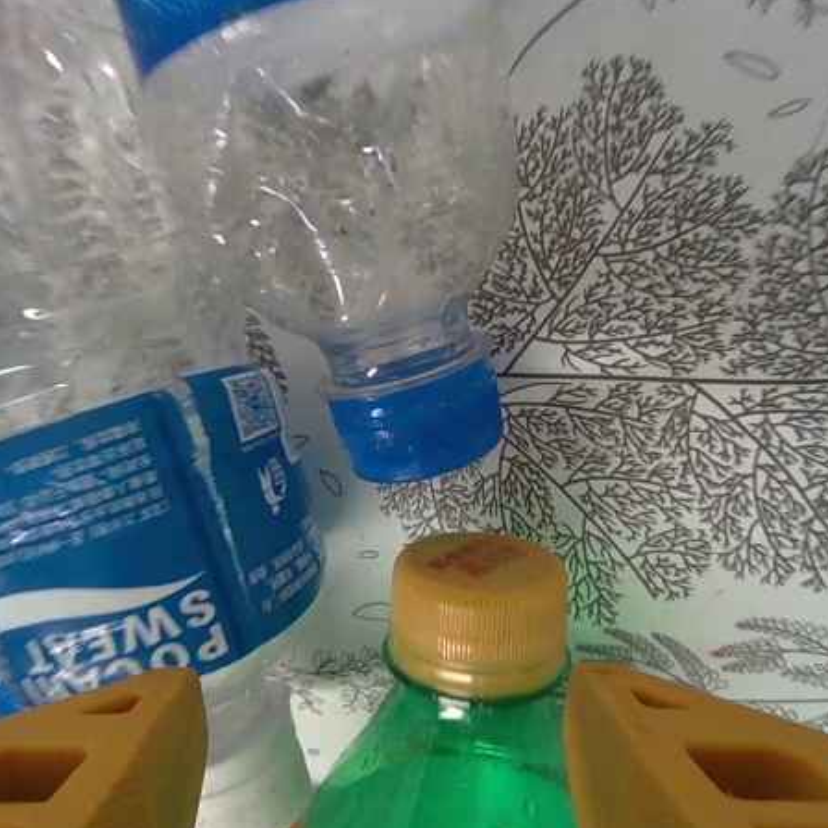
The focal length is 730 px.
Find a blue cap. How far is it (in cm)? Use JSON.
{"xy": [426, 429], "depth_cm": 12.2}
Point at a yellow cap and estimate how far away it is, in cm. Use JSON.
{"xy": [479, 599], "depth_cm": 11.2}
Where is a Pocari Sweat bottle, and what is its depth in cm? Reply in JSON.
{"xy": [122, 494], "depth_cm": 11.1}
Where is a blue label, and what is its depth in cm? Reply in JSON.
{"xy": [133, 535], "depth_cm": 11.2}
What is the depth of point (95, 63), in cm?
11.3
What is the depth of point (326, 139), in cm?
10.0
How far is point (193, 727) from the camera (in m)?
0.088
